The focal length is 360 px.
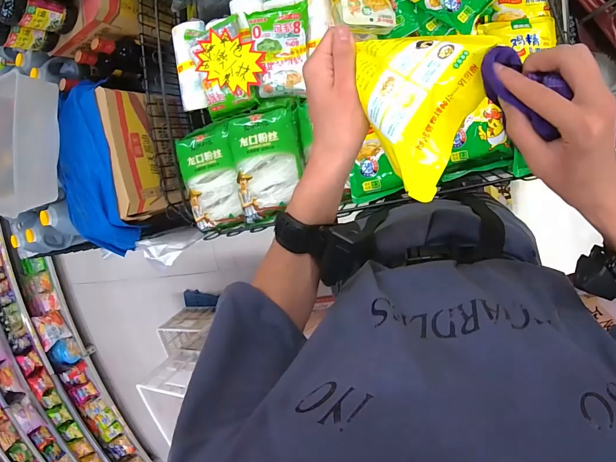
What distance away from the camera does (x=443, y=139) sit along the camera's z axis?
0.268 meters

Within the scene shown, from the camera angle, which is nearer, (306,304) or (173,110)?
(306,304)

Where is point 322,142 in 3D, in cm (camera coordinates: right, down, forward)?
(1.2, -8.1, 32.2)

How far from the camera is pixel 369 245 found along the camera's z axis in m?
0.446

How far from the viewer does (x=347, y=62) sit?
29.3 cm

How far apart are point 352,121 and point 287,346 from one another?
0.806ft

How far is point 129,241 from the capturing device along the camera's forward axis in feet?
2.466

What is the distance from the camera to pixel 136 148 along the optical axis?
683 millimetres

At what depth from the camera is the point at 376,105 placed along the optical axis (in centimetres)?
27.6

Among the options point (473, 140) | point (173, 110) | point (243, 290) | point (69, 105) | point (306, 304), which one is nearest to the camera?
point (243, 290)

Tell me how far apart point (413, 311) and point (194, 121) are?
0.713 m

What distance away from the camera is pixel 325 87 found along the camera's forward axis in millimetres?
298

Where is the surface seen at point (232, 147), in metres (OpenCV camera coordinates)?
(-0.147, -0.156, 0.668)

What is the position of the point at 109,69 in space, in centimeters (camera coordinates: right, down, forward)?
(-50.8, -37.6, 72.8)

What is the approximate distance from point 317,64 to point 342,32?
3.8 centimetres

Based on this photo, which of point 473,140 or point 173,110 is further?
point 173,110

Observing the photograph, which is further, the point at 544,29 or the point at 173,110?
the point at 173,110

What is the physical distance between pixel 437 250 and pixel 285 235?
170mm

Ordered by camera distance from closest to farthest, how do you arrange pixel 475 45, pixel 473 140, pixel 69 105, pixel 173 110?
1. pixel 475 45
2. pixel 473 140
3. pixel 69 105
4. pixel 173 110

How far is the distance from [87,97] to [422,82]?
0.708m

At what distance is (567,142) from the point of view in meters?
0.196

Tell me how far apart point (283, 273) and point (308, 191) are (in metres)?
0.097

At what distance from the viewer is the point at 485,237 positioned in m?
0.392
